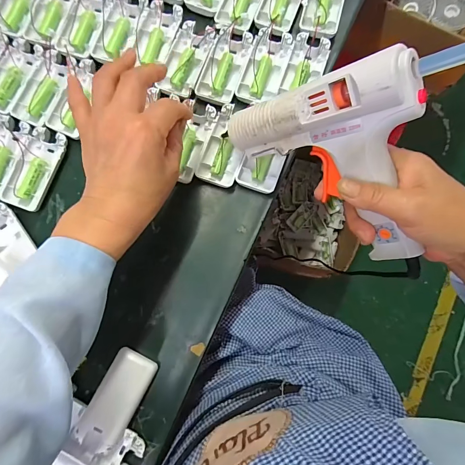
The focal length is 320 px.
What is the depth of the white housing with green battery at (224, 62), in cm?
38.1
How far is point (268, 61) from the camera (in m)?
0.372
